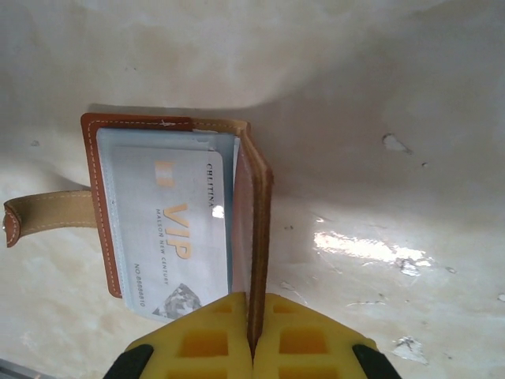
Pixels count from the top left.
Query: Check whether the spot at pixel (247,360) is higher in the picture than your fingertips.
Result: No.
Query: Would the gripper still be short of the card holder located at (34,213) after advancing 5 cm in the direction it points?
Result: Yes.
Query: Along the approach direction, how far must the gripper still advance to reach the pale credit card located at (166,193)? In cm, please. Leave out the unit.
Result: 5.7
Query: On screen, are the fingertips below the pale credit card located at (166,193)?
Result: Yes.
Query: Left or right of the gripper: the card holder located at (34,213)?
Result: left
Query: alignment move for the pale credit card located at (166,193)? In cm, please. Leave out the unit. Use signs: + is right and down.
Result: (-3.9, -1.2)
